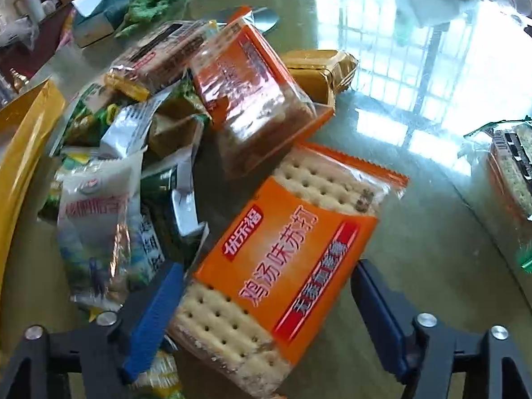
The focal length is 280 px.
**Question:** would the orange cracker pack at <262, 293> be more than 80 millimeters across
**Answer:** no

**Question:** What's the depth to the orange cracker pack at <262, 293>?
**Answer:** 0.101 meters

